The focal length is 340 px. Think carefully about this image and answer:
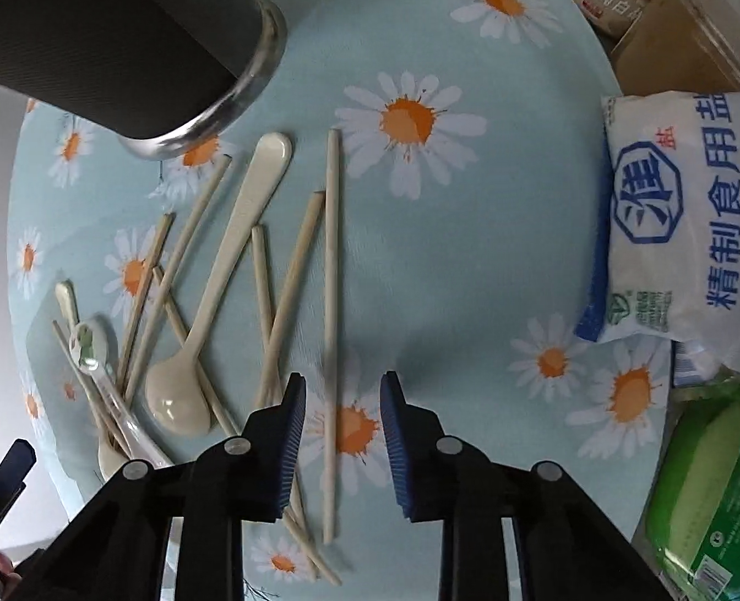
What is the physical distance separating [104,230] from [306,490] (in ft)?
0.60

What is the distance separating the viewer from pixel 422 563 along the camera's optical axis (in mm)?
138

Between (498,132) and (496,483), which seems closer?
(496,483)

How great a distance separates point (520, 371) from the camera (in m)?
0.13

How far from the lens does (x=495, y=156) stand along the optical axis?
0.12 m

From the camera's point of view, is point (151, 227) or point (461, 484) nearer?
point (461, 484)

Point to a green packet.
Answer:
[722,512]

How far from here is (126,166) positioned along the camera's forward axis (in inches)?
5.79

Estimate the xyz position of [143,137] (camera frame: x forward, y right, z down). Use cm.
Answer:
(13.2, -11.6, -8.6)

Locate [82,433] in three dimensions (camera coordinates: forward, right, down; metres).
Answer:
(0.164, -0.206, 0.099)

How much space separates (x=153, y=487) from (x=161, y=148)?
16.0 cm

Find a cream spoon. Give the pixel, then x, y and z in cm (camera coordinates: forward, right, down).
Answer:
[227,277], at (14.0, -6.2, -1.0)

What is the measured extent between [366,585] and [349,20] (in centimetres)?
30.6

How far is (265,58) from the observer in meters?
0.13

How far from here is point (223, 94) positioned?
0.13 meters

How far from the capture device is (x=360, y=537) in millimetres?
141

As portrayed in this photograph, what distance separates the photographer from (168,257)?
14.5 centimetres

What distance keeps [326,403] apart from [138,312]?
0.363ft

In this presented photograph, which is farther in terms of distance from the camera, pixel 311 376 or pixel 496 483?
pixel 311 376
